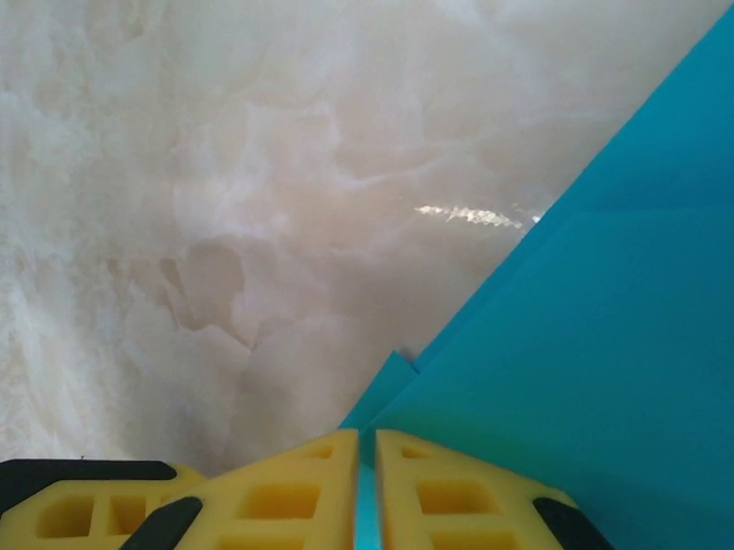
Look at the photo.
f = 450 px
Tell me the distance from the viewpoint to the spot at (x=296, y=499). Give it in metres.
0.071 m.
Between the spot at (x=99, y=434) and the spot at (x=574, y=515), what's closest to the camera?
The spot at (x=574, y=515).
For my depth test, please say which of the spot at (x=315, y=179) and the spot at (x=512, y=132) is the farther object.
The spot at (x=315, y=179).
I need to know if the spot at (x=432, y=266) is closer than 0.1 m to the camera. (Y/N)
Y.
